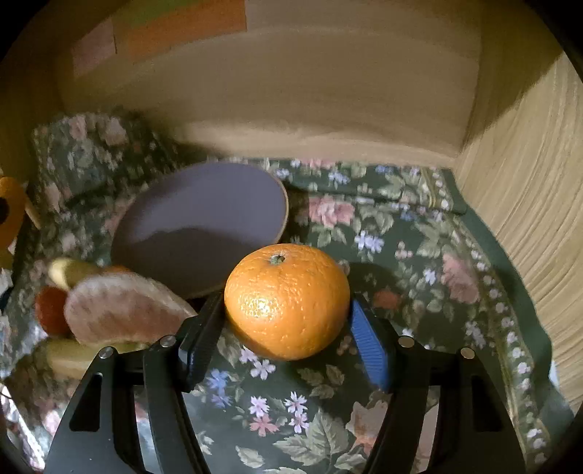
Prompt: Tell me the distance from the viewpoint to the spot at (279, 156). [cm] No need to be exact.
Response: ~32 cm

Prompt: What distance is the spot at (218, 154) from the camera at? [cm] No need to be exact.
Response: ~33 cm

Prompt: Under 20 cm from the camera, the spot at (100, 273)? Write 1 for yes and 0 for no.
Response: 1

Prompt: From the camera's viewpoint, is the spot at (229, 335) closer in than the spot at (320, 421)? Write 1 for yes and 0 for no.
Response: 0

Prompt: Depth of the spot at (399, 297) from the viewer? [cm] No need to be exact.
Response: ~16 cm

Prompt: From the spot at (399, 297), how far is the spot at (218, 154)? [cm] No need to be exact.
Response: ~32 cm

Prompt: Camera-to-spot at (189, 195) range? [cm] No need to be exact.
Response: ~25 cm

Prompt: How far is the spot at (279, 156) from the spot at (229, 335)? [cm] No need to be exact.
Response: ~26 cm

